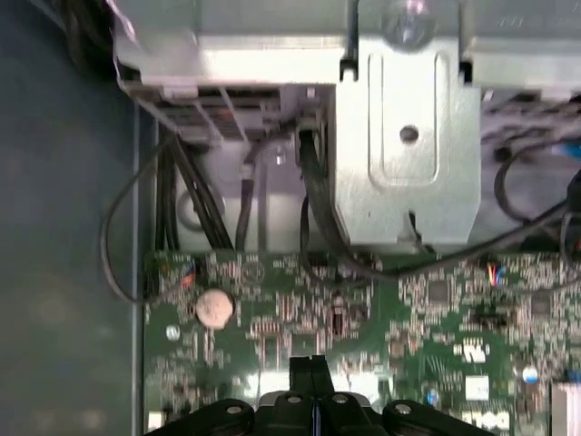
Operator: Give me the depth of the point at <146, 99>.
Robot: About 0.134 m
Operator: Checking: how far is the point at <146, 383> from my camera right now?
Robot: About 0.198 m
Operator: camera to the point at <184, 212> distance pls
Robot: About 0.215 m
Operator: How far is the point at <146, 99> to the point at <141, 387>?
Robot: About 0.153 m
